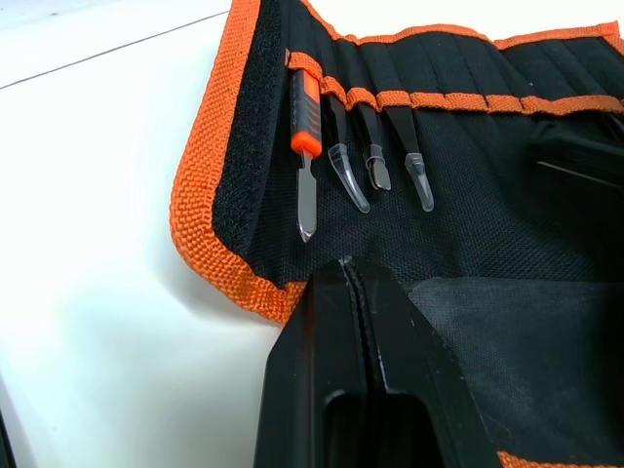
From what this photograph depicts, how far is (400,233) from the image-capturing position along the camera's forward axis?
11.5 cm

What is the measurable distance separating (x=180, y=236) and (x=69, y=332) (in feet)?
0.123

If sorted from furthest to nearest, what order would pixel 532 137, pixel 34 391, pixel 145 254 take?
pixel 532 137, pixel 145 254, pixel 34 391

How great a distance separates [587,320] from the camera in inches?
3.86

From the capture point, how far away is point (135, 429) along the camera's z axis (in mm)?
76

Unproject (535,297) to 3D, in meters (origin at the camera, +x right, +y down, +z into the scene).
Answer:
(0.060, 0.017, 0.102)

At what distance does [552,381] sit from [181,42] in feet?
0.673

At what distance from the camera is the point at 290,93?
0.435 feet

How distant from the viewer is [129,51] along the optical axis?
18.4cm

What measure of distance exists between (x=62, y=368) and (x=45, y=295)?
0.022 meters

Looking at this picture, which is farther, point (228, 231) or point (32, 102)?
point (32, 102)

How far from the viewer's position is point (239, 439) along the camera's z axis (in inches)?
2.93

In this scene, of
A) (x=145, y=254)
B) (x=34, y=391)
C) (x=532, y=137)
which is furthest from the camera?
(x=532, y=137)

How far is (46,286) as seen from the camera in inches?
3.86

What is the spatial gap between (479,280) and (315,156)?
2.40 inches

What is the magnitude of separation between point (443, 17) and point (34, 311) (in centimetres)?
23.6

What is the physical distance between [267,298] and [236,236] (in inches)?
0.67

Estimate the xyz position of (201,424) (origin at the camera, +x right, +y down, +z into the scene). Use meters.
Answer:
(-0.022, 0.039, 0.077)

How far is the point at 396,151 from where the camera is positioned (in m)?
0.138

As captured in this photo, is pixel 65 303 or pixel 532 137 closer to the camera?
pixel 65 303

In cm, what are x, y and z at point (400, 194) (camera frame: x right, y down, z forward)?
(2.8, -1.2, 12.5)

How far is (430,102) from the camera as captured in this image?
6.08 inches

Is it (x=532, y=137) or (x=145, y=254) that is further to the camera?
(x=532, y=137)
